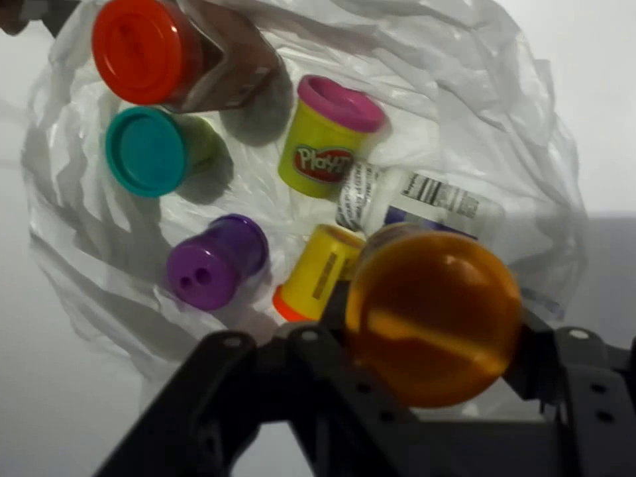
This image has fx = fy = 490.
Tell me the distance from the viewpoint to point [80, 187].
around 30 centimeters

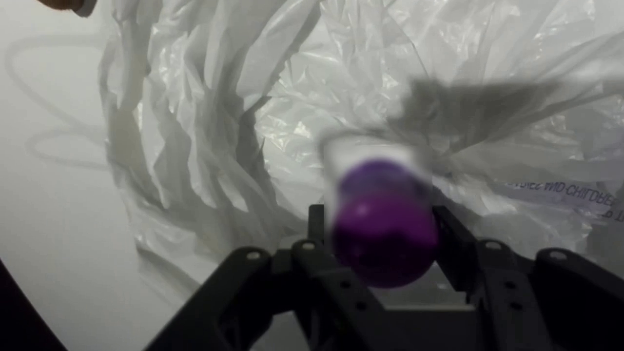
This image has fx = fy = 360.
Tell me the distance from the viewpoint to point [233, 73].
around 18 centimeters

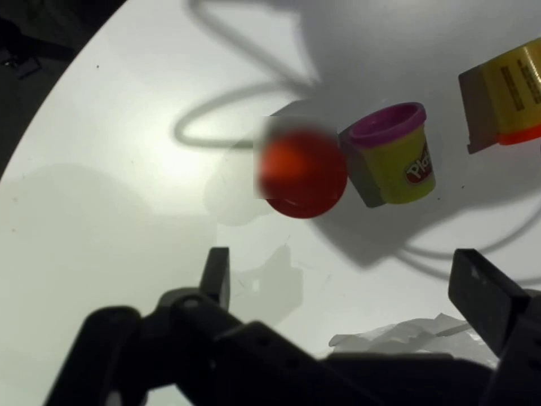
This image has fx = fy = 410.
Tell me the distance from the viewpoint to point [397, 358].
around 10 centimeters

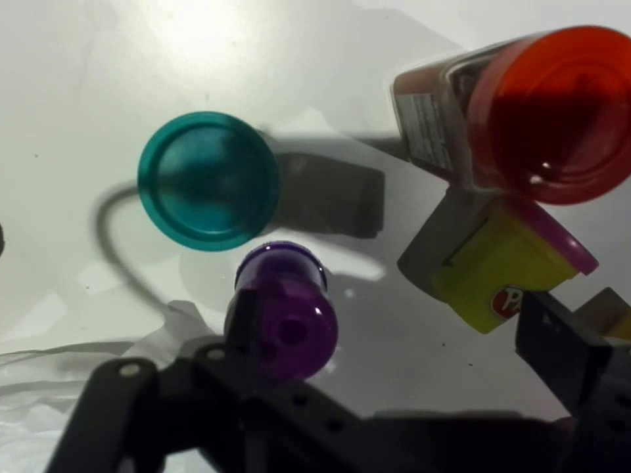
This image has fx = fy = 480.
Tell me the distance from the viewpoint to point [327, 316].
around 18 centimeters

